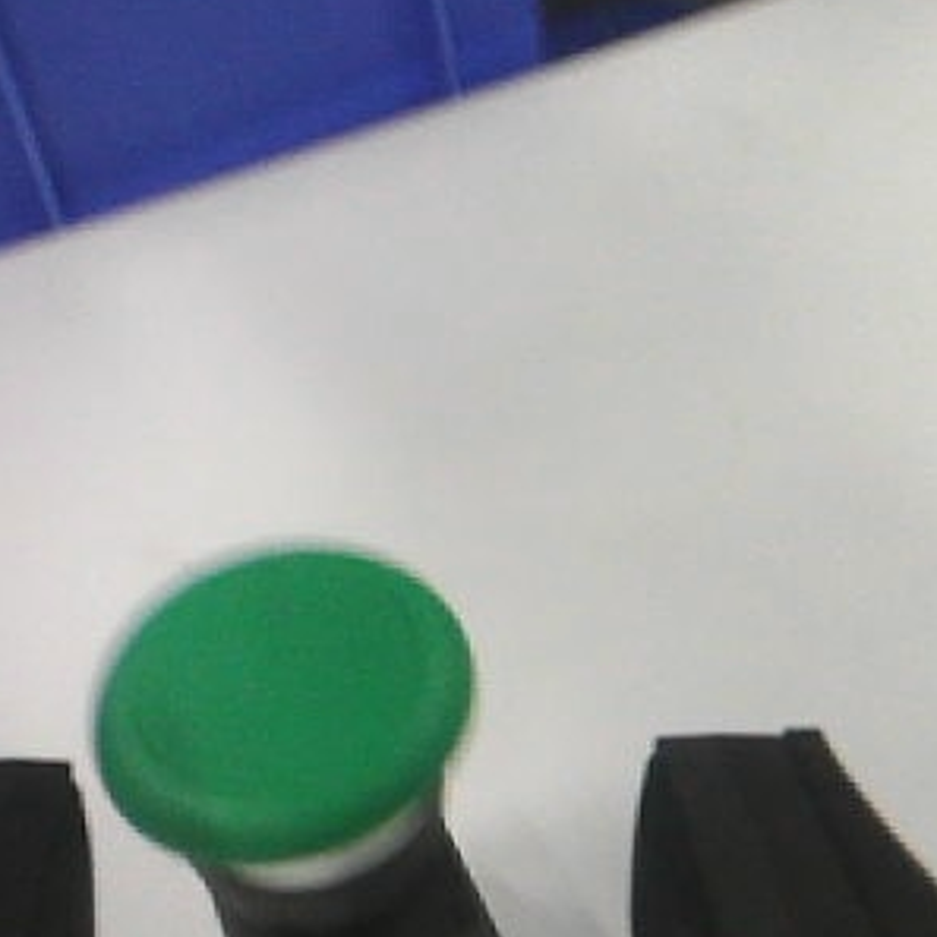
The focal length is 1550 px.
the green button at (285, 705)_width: 3.8 cm.
